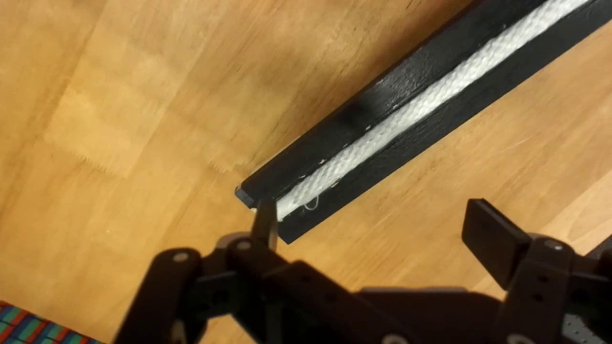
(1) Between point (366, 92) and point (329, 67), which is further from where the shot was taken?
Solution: Point (329, 67)
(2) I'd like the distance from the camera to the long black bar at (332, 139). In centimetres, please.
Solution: Approximately 26.8cm
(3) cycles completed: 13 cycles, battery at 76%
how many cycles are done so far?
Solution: 13 cycles
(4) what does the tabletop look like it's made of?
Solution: The tabletop looks like it's made of wood.
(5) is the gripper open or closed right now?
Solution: It's open.
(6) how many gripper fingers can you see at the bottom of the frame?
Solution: There are two gripper fingers visible.
